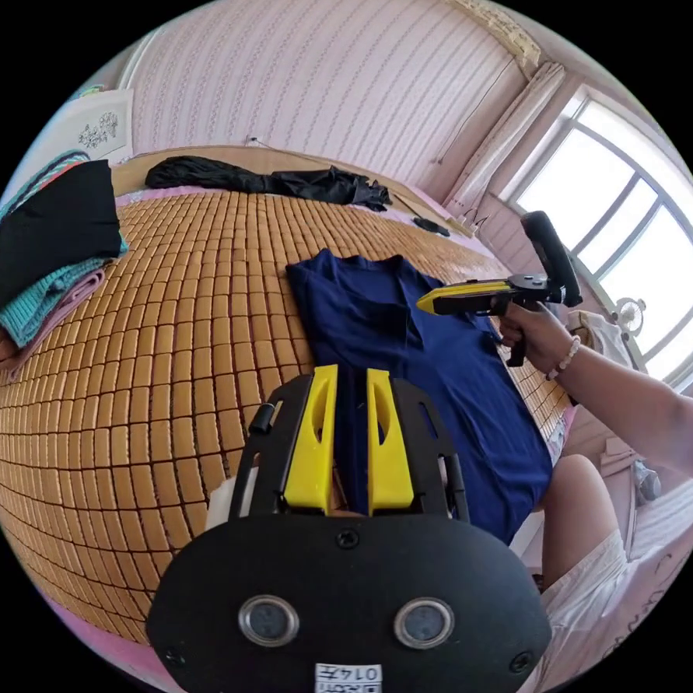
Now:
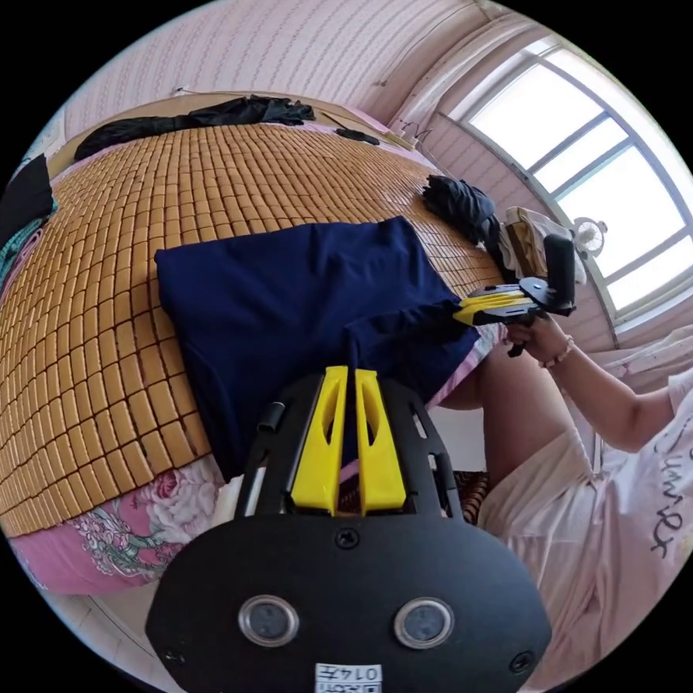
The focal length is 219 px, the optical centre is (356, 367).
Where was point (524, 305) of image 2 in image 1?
moved
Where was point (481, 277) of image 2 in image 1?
[548, 389]
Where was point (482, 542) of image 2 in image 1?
on the gripper
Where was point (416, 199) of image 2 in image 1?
hidden
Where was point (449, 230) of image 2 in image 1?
hidden
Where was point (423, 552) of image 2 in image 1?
on the gripper
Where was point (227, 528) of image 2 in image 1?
on the gripper
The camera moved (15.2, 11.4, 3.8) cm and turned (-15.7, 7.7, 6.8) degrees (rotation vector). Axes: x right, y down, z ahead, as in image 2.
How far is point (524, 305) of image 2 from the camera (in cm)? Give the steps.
In image 1: it moved, so can't triangulate
Depth ~ 23.5 cm
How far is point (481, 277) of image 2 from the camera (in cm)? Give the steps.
In image 1: (548, 389)
Lens distortion: too large to triangulate
Depth ~ 55.9 cm
